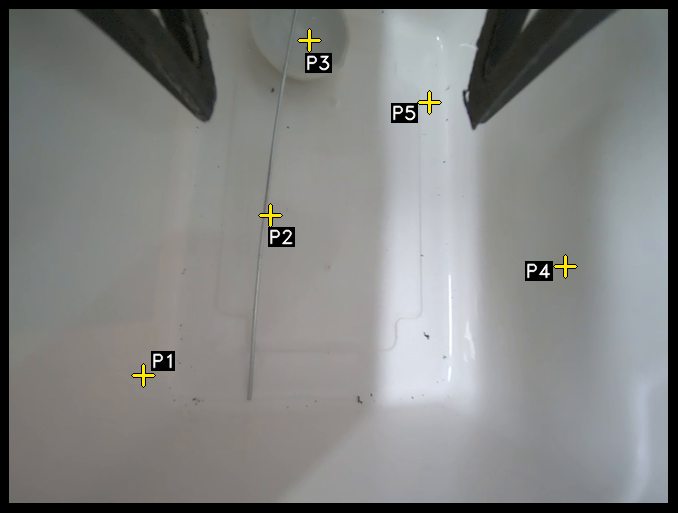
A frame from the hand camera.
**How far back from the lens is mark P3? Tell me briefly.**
About 20.7 cm.

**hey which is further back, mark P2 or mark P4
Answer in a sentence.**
I'd go with mark P2.

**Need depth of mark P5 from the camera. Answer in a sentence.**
The depth is 22.7 cm.

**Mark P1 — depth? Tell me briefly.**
Maybe 15.7 cm.

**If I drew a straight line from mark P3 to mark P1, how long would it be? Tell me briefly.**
Around 23.5 cm.

